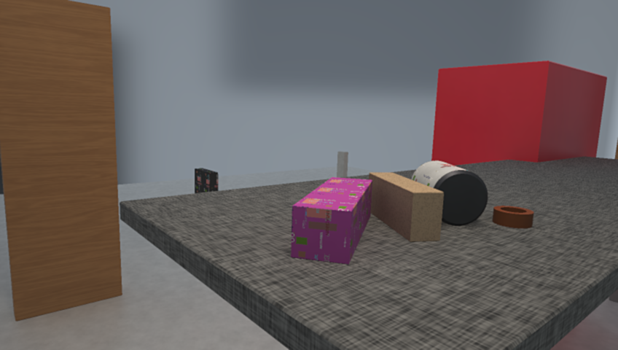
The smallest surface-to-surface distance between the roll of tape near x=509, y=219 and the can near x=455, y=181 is 2.4 centimeters.
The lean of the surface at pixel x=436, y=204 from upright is 0°.
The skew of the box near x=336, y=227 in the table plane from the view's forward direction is 14°.
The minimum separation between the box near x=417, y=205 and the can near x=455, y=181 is 1.9 centimeters.
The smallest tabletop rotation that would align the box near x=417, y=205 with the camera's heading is 11°.
